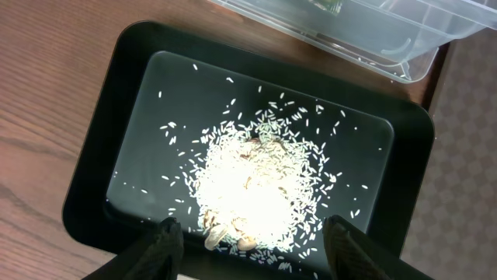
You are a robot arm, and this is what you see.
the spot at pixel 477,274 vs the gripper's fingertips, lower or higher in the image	Lower.
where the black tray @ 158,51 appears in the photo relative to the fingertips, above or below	Above.
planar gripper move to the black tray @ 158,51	Left: 8.7 cm, up: 4.3 cm.
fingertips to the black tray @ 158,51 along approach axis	17.9 cm.
